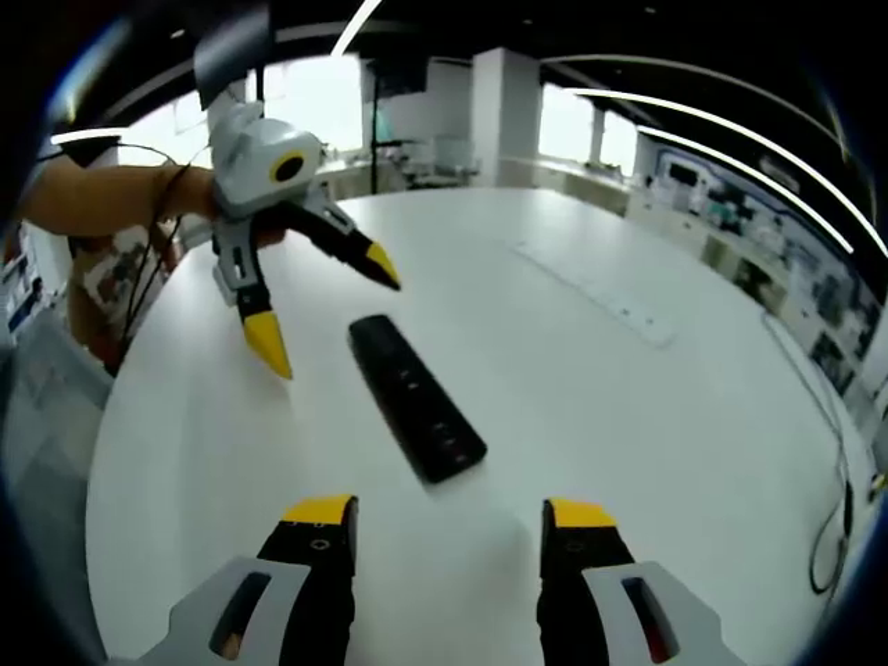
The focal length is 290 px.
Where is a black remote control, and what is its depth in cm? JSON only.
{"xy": [436, 436], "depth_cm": 16.8}
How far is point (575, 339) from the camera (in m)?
0.261
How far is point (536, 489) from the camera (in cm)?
15.6
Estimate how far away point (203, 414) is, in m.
0.176
